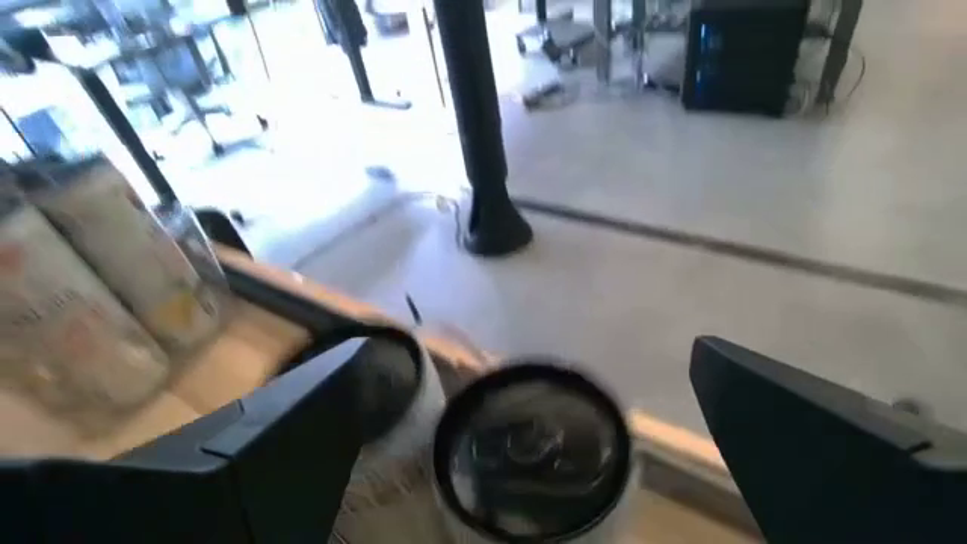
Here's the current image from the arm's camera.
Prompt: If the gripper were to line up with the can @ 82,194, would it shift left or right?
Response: Left

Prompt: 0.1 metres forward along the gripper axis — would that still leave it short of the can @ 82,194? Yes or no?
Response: Yes

